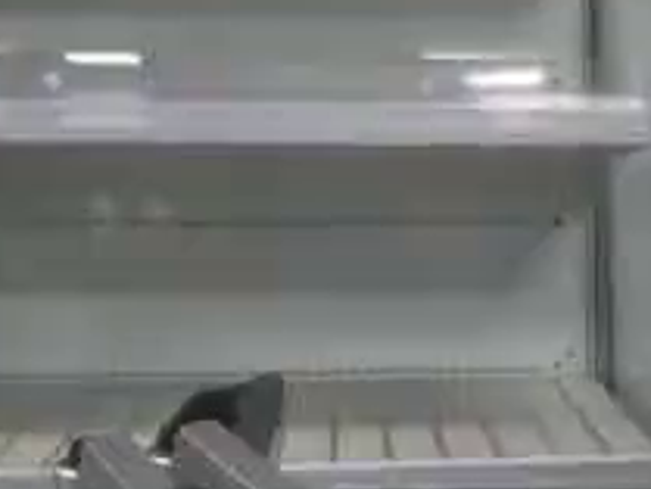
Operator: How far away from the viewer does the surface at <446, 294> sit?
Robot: Its depth is about 1.431 meters.
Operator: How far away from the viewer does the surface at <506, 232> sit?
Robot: Its depth is about 1.426 meters.
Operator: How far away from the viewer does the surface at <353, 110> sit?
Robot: Its depth is about 1.046 meters.
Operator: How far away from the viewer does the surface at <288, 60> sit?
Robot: Its depth is about 1.444 meters.
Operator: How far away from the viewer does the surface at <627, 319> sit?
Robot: Its depth is about 1.299 meters.
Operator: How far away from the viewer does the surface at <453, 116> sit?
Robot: Its depth is about 1.057 meters.
